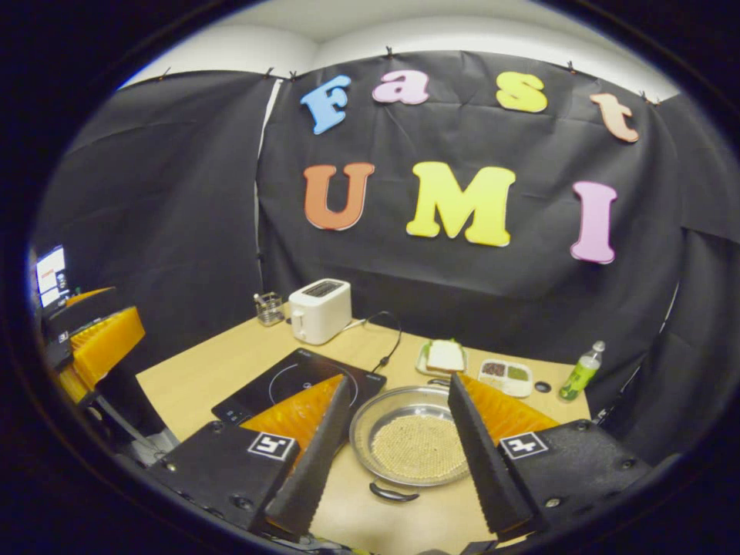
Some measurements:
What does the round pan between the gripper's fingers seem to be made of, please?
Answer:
Shiny metal
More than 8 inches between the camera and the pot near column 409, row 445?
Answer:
yes
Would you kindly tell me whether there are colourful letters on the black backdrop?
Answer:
Yes, there are.
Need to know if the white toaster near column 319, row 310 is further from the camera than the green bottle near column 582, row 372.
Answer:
yes
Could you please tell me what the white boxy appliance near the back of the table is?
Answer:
It is a toaster.
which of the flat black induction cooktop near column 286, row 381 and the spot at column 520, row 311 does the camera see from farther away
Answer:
Looks like the spot at column 520, row 311.
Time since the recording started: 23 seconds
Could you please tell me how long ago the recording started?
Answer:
23 seconds
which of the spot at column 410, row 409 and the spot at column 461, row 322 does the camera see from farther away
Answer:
It's the spot at column 461, row 322.
